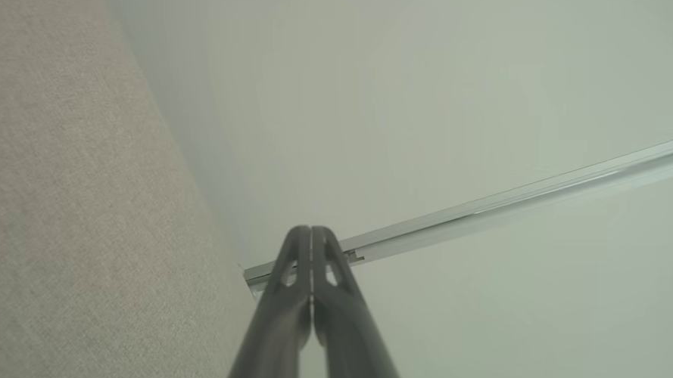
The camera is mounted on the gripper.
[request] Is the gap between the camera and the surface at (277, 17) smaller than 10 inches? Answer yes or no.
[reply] no
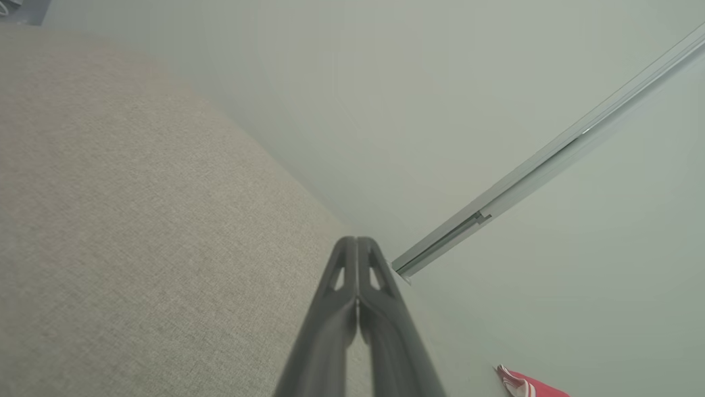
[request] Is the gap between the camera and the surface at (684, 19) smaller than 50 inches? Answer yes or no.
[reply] yes
